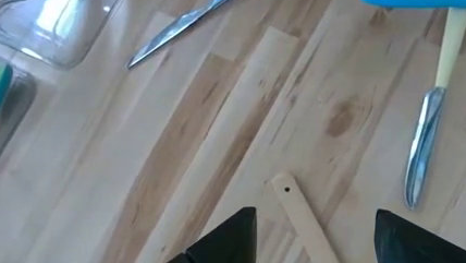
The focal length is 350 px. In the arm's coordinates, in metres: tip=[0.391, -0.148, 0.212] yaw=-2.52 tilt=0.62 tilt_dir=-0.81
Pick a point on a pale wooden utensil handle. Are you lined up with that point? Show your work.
Pale wooden utensil handle: pixel (317, 251)
Spot straight below the gripper: (317, 249)
Gap right in the picture ≈ 0.000 m
Gap up in the picture ≈ -0.001 m
Picture right, in the arm's axes = (cos(yaw), sin(yaw)) = (cos(-2.52), sin(-2.52)) = (-0.813, -0.582)
Picture up, in the arm's axes = (-sin(yaw), cos(yaw)) = (0.582, -0.813)
Move = gap right · picture right + gap up · picture up = 0.000 · (-0.813, -0.582) + (-0.001) · (0.582, -0.813) = (-0.001, 0.001) m
New position = tip + move = (0.391, -0.148) + (-0.001, 0.001) = (0.390, -0.147) m
Distance to move = √((-0.001)² + 0.001²) = 0.001 m
Lined up (within 0.02 m)? 0.001 < 0.02, so yes
